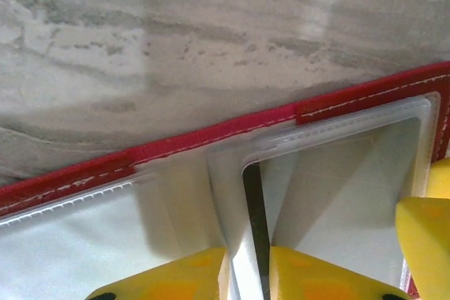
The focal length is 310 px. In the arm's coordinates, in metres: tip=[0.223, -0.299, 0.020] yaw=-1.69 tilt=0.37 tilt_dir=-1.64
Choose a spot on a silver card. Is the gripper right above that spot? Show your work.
Silver card: pixel (256, 219)
Going straight down, the gripper lands at: (247, 263)
Offset right in the picture: about 0.002 m
Offset up in the picture: about 0.015 m
Picture right, in the arm's axes = (cos(yaw), sin(yaw)) = (cos(-1.69), sin(-1.69)) = (-0.119, -0.993)
Picture up, in the arm's axes = (-sin(yaw), cos(yaw)) = (0.993, -0.119)
Move = offset right * picture right + offset up * picture up = 0.002 * (-0.119, -0.993) + 0.015 * (0.993, -0.119) = (0.015, -0.004) m
New position = tip + move = (0.223, -0.299) + (0.015, -0.004) = (0.238, -0.303) m
Distance to move = sqrt(0.015^2 + (-0.004)^2) = 0.016 m
Lined up (within 0.02 m)? 0.016 < 0.02, so yes
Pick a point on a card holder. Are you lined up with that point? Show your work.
Card holder: pixel (366, 95)
Going straight down, the gripper lands at: (247, 263)
Offset right in the picture: about 0.036 m
Offset up in the picture: about 0.047 m
Picture right, in the arm's axes = (cos(yaw), sin(yaw)) = (cos(-1.69), sin(-1.69)) = (-0.119, -0.993)
Picture up, in the arm's axes = (-sin(yaw), cos(yaw)) = (0.993, -0.119)
Move = offset right * picture right + offset up * picture up = 0.036 * (-0.119, -0.993) + 0.047 * (0.993, -0.119) = (0.042, -0.041) m
New position = tip + move = (0.223, -0.299) + (0.042, -0.041) = (0.265, -0.340) m
Distance to move = sqrt(0.042^2 + (-0.041)^2) = 0.059 m
Lined up (within 0.02 m)? 0.059 >= 0.02, so no
